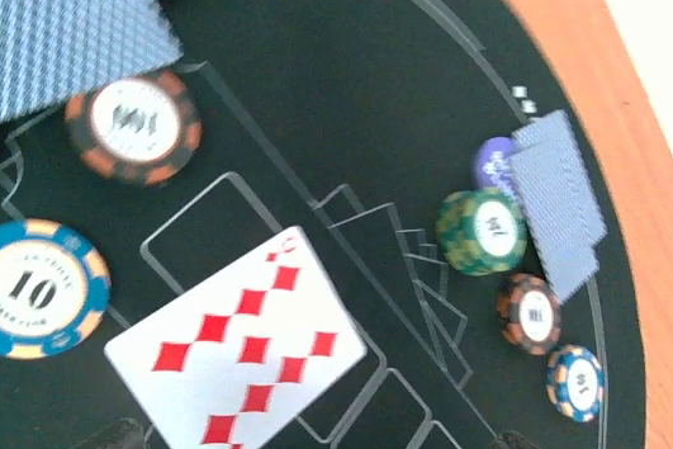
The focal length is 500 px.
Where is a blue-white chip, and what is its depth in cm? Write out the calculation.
Location: (29, 283)
Endpoints: (30, 220), (30, 358)
Apparent span = 358 - 220 = 138 px
Actual span ≈ 4.0 cm
Depth = focal length * actual span / apparent span = 500 * 4.0 / 138 = 14.5 cm
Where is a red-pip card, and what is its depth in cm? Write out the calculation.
Location: (230, 362)
Endpoints: (152, 420), (336, 295)
Apparent span = sqrt((336 - 152)^2 + (420 - 295)^2) = 222 px
Actual span ≈ 8.5 cm
Depth = focal length * actual span / apparent span = 500 * 8.5 / 222 = 19.1 cm
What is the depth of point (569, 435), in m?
0.280
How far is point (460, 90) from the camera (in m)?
0.262
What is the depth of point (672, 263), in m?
0.368
